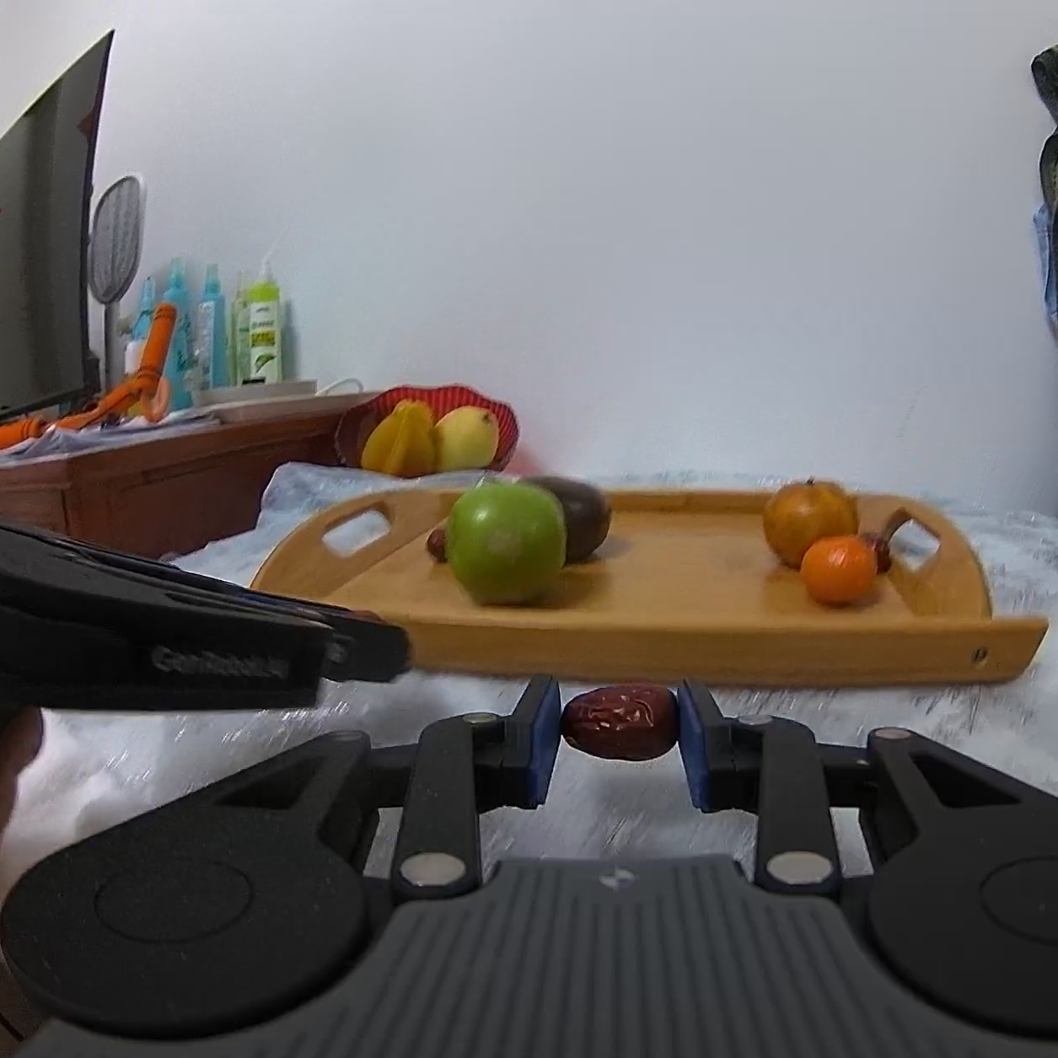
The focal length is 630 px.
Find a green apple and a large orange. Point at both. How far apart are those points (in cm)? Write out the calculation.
Green apple: at (507, 530), depth ≈ 26.9 cm
Large orange: at (839, 568), depth ≈ 27.3 cm
Gap in the image plane ≈ 15.0 cm
Depth gap = 27.3 - 26.9 = 0.4 cm
Total distance = sqrt(gap in the image plane^2 + depth gap^2) = sqrt(15.0^2 + 0.4^2) = 15.0 cm
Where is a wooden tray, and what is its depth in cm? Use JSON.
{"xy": [684, 591], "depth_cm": 31.1}
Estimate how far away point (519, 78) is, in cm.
70.0
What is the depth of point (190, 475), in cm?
48.8
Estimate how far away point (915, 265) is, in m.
0.663
